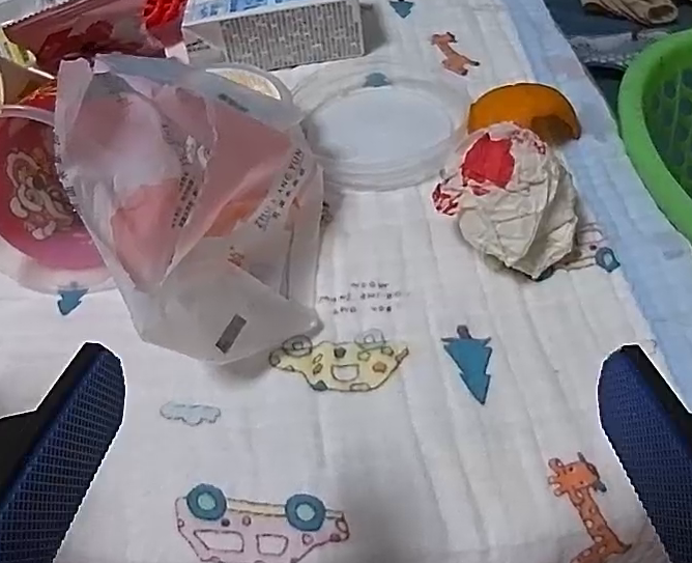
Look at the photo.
[request] The surface at [269, 345] is how far from the surface at [412, 522] (meters)?
[reply] Straight line: 0.081 metres.
[request] The surface at [90, 430] is how far from the surface at [536, 12] (meters)?
[reply] Straight line: 0.402 metres.
[request] The surface at [318, 551] is how far from the surface at [380, 177] (meters)?
[reply] Straight line: 0.174 metres.
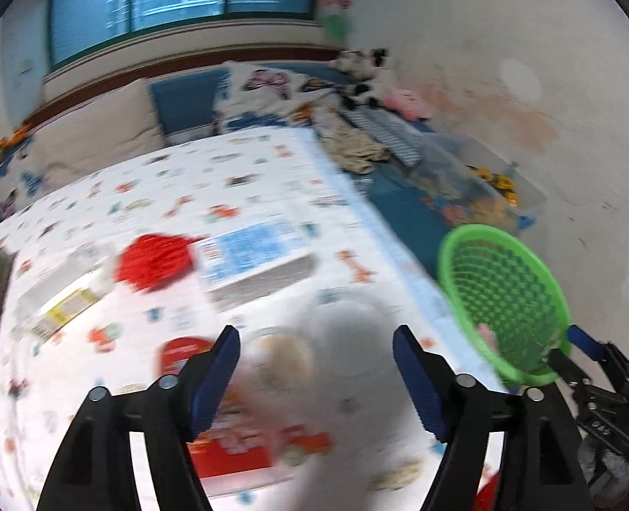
[request] The surface at [138, 310] is how far from the surface at [247, 179] (meters)?
[reply] Straight line: 0.256 metres.
[request] The surface at [303, 156] is how far from the surface at [464, 402] (meters)?
[reply] Straight line: 0.464 metres.
[request] The surface at [346, 262] is how far from the surface at [200, 55] (meters)?
[reply] Straight line: 1.445 metres.
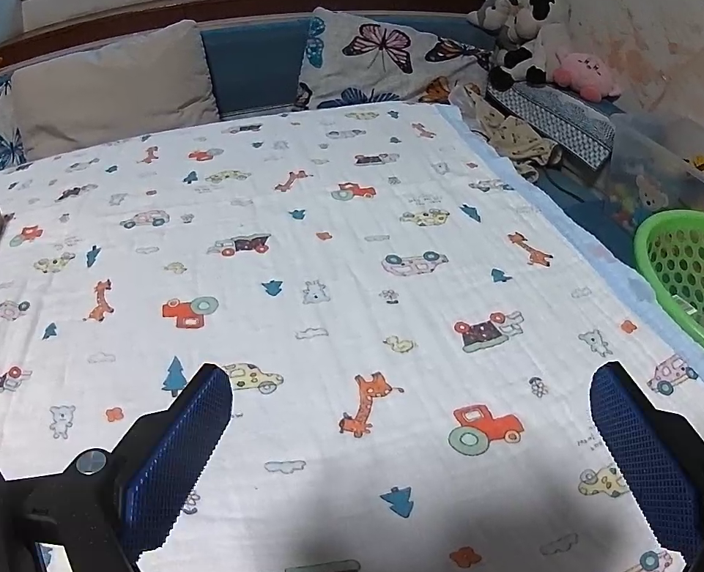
[request] The surface at [453, 277] is how far from the surface at [600, 514] (meters)?
[reply] Straight line: 0.215 metres.
[request] The surface at [604, 36] is how far from the surface at [123, 255] (meters)?
[reply] Straight line: 1.427 metres.
[request] The surface at [584, 70] is how far from the surface at [445, 278] (meters)?
[reply] Straight line: 1.144 metres.
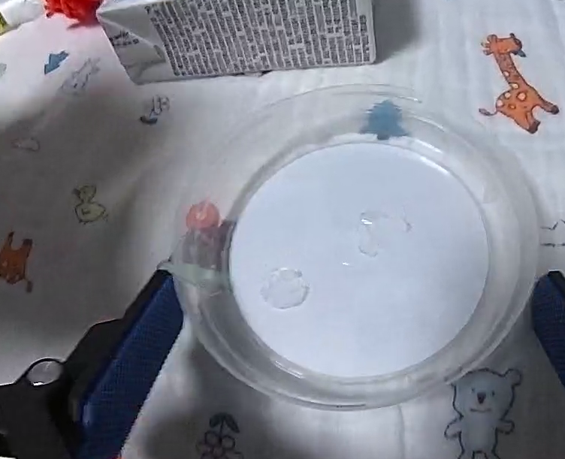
[request] The surface at [491, 442] is how far from the surface at [182, 106] (meters)?
[reply] Straight line: 0.158 metres.
[request] The surface at [535, 150] is how far from the surface at [355, 410] (meters)?
[reply] Straight line: 0.098 metres.
[request] The surface at [488, 17] is how far from the surface at [178, 0] (meters)?
[reply] Straight line: 0.128 metres.
